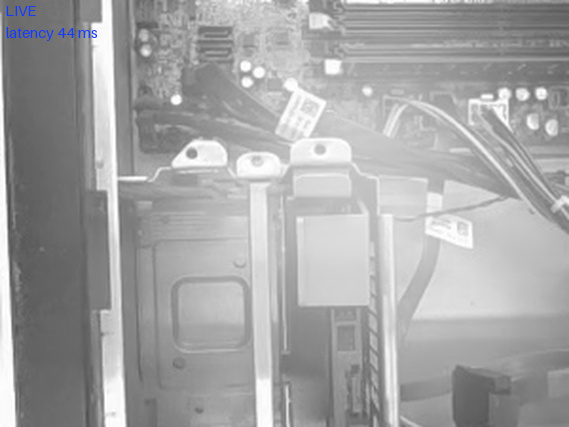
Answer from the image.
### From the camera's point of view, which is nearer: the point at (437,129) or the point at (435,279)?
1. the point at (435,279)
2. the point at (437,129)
2. the point at (437,129)

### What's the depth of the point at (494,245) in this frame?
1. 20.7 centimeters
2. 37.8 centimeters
2. 37.8 centimeters

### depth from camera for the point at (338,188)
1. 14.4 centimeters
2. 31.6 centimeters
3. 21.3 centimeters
3. 21.3 centimeters

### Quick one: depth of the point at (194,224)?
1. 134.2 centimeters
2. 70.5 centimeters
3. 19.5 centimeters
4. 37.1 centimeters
4. 37.1 centimeters

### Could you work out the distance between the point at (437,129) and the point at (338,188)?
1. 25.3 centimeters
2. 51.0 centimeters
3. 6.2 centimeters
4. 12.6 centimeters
4. 12.6 centimeters

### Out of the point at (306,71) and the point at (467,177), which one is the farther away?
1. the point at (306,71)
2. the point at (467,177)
1. the point at (306,71)

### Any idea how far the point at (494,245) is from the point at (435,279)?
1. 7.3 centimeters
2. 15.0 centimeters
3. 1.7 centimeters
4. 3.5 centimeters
4. 3.5 centimeters

